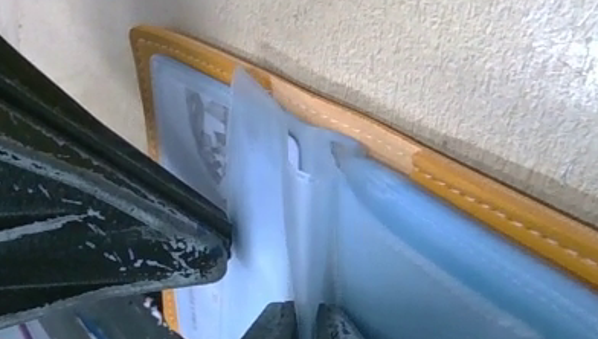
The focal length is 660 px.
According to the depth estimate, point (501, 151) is 0.103 m from the camera.
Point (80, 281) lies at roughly 0.152 m from the camera.
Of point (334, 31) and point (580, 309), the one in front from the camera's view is point (580, 309).
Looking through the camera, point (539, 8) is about 0.091 m away.
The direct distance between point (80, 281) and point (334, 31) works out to 0.081 m.
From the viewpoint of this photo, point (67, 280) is 0.151 m away.
